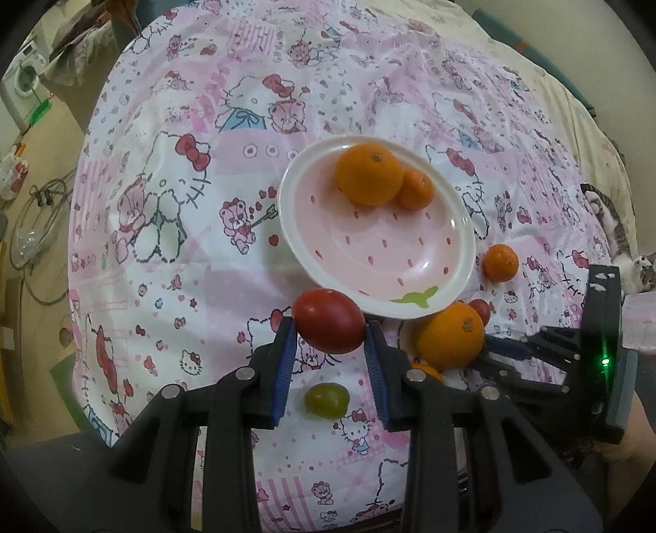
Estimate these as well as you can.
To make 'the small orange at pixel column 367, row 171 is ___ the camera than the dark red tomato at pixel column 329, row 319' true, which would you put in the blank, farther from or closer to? farther from
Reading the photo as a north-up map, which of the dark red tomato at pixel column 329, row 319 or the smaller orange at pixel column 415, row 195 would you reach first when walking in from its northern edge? the smaller orange
